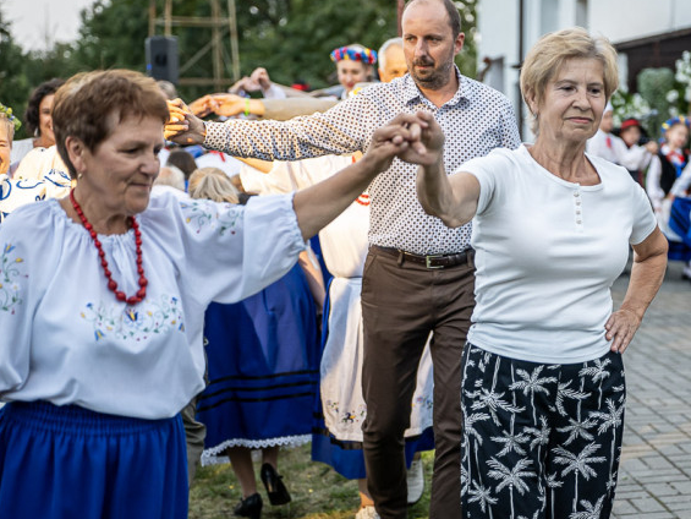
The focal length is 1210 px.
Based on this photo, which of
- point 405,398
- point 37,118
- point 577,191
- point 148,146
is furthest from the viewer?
point 37,118

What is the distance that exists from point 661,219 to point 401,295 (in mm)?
10105

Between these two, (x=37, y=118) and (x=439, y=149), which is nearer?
(x=439, y=149)

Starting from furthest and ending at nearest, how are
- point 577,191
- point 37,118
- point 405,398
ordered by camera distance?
point 37,118, point 405,398, point 577,191

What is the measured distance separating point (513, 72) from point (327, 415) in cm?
2326

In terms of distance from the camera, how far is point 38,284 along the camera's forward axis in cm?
281

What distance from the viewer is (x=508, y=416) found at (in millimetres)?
3339

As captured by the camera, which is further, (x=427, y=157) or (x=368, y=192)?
(x=368, y=192)

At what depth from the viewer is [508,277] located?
3385 mm

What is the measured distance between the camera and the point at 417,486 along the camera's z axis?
6038 millimetres

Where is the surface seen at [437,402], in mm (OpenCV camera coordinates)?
(353, 550, 4629)

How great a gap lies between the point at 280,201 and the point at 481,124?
1.82 m

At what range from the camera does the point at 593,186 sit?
11.2ft

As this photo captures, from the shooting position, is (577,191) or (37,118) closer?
(577,191)

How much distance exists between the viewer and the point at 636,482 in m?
6.00

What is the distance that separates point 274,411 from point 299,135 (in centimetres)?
188

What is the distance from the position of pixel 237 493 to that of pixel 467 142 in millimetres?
2709

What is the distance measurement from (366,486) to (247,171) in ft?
6.64

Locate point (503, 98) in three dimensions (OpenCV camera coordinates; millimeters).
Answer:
(621, -633, 4745)

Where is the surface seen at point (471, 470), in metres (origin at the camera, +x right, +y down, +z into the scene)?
(0.36, 0.60, 3.42)

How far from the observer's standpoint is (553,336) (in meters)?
3.36

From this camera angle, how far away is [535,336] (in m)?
3.37

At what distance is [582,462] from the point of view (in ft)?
11.1
